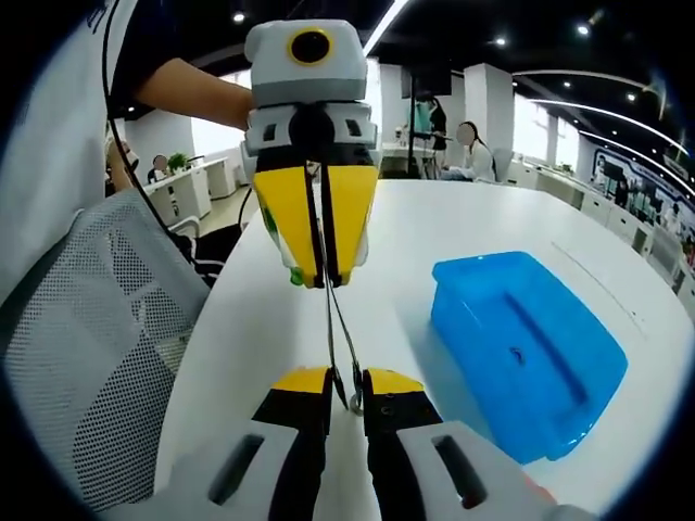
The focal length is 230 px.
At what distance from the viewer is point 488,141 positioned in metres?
2.915

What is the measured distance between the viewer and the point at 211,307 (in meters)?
0.209

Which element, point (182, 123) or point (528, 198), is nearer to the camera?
point (528, 198)

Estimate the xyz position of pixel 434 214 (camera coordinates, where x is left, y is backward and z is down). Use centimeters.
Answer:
(-16.5, -41.6, -9.9)

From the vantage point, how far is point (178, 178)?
222.8cm

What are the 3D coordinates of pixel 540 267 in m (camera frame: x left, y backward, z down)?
(-0.185, -0.165, 0.002)

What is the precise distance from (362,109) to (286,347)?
0.187 metres

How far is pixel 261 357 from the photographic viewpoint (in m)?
0.163

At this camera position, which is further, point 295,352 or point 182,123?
point 182,123

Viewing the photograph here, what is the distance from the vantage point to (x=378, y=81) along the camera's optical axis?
311.9 cm

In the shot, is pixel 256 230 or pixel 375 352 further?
pixel 256 230

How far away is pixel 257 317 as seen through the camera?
20.0cm

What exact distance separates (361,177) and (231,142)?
4.699 metres

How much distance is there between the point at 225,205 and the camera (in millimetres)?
3129

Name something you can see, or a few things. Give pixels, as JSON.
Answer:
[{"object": "tweezers", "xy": [331, 326]}]

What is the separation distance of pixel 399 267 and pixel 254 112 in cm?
21.7

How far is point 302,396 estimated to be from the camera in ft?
0.248
